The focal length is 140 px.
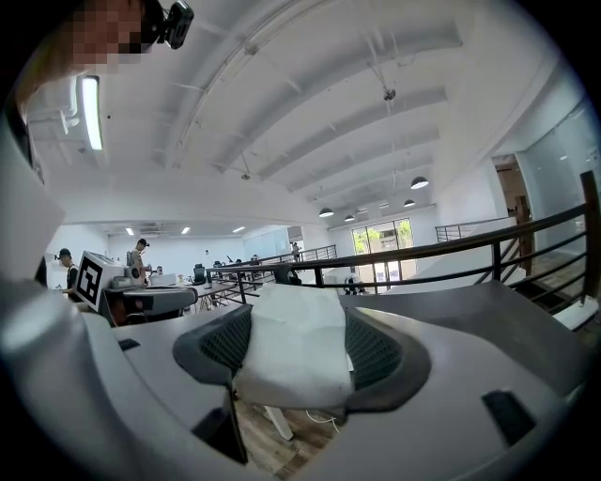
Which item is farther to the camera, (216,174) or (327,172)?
(327,172)

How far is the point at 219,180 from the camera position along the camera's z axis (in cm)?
371.9

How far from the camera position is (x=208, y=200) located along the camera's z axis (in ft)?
11.254

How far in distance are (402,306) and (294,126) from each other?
12.558 feet

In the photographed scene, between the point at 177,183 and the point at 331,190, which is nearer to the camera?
the point at 177,183

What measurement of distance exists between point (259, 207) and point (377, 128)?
4325 millimetres

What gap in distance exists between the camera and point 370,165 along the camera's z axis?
4655 millimetres

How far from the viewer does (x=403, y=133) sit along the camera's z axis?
301.7cm

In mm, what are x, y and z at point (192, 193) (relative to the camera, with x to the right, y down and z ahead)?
(-2793, -1207, 3116)

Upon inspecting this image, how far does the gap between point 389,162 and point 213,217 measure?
6.190 meters

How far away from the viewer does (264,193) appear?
5.014 m

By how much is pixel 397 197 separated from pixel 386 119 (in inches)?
188.83

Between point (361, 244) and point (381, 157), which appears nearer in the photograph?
point (381, 157)

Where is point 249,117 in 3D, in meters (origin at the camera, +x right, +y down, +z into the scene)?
(-1.027, -2.488, 2.280)

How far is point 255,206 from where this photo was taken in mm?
4684

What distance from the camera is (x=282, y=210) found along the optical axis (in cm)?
561.1

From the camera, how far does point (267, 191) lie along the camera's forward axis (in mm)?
5126

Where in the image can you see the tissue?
[295,343]
